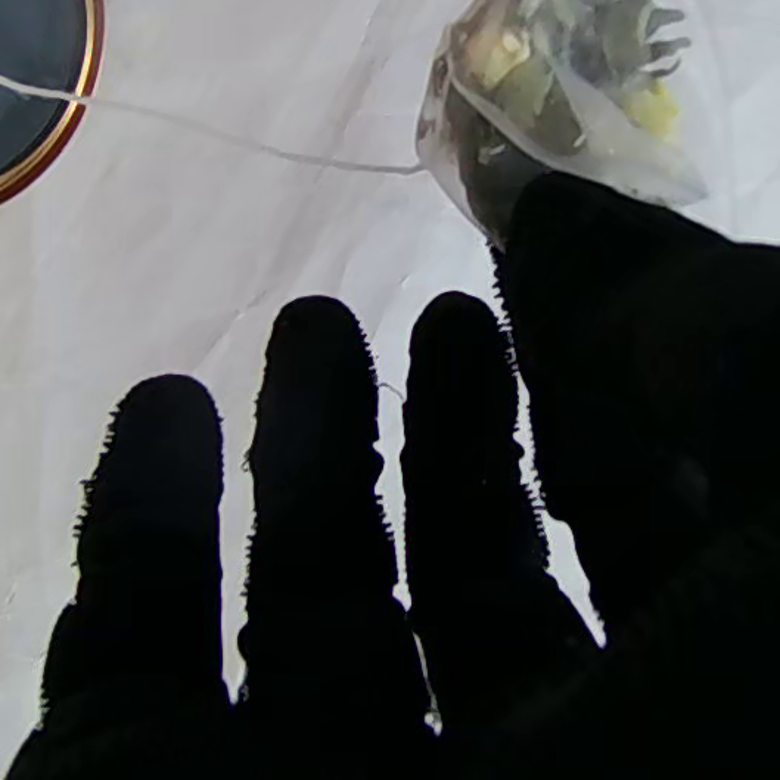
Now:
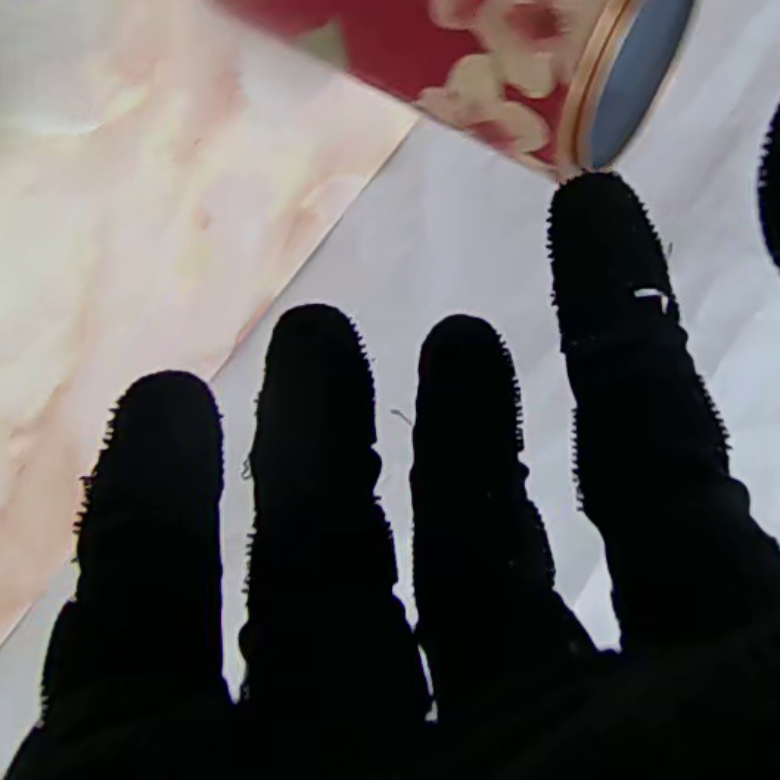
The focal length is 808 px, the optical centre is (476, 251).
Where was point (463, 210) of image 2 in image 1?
[81, 237]
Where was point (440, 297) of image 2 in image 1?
[58, 354]
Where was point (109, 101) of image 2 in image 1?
out of view
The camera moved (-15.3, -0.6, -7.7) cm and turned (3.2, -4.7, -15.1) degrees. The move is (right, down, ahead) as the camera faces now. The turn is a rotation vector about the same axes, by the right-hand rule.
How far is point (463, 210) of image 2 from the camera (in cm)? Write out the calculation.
Match in image 1: (81, 237)
Lens distortion: small
With the camera's turn undone = (81, 237) rotated by (-3.2, 4.7, 15.1) degrees = (171, 191)
Shift in x = 171 - 463 = -292 px
Pixels from centre = 171 - 476 = -305 px
Depth = (focal length * move right - pixels from centre * move ahead) / shift = (808 * (-15.3) - (-305) * (-7.7)) / (-292) = (-12362.4 - 2348.5) / (-292) = -14710.9 / (-292) = 50.4 cm
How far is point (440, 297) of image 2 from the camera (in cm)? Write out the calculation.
Match in image 1: (58, 354)
Lens distortion: small
With the camera's turn undone = (58, 354) rotated by (-3.2, 4.7, 15.1) degrees = (119, 294)
Shift in x = 119 - 440 = -321 px
Pixels from centre = 119 - 476 = -357 px
Depth = (focal length * move right - pixels from centre * move ahead) / shift = (808 * (-15.3) - (-357) * (-7.7)) / (-321) = (-12362.4 - 2748.9) / (-321) = -15111.3 / (-321) = 47.1 cm
